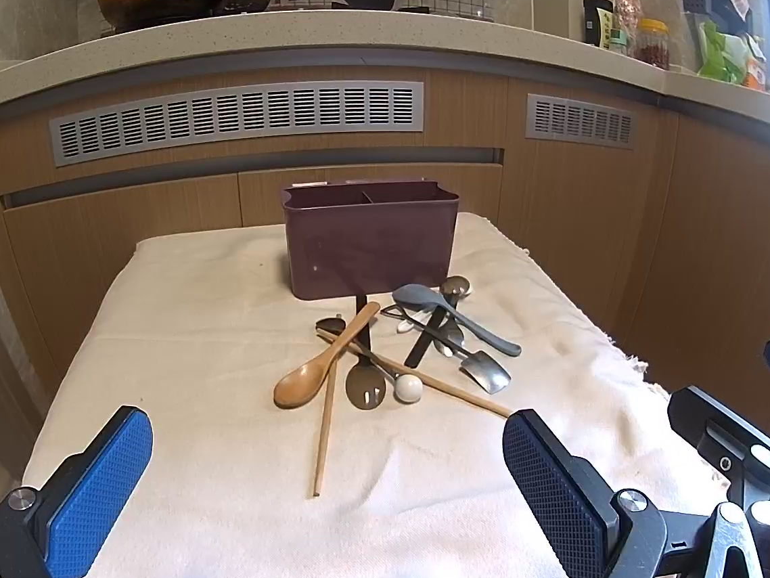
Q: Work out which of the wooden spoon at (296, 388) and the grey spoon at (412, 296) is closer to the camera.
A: The wooden spoon is closest.
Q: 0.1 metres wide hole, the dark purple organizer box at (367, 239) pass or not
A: No.
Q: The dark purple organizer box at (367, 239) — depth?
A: It's about 0.425 metres away.
